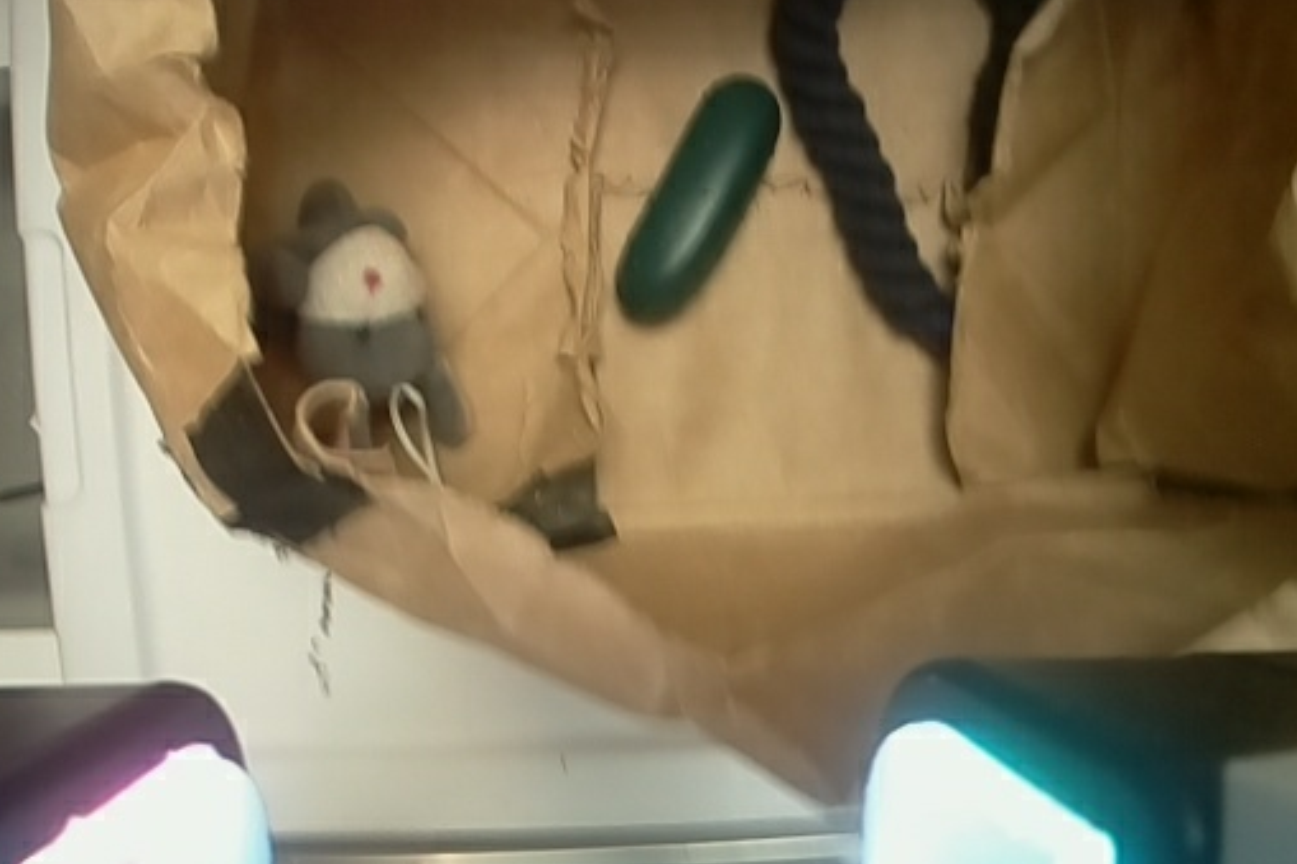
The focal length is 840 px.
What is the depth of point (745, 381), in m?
0.245
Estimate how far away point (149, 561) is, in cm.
25.7
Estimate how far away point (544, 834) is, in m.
0.255
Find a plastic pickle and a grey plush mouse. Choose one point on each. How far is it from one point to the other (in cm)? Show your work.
Plastic pickle: pixel (702, 200), depth ≈ 22.3 cm
Grey plush mouse: pixel (368, 312), depth ≈ 20.0 cm
Difference across the image ≈ 9.1 cm
Depth difference = 22.3 − 20.0 = 2.3 cm
Total distance = √(difference across the image² + depth difference²) = √(9.1² + 2.3²) = 9.4 cm
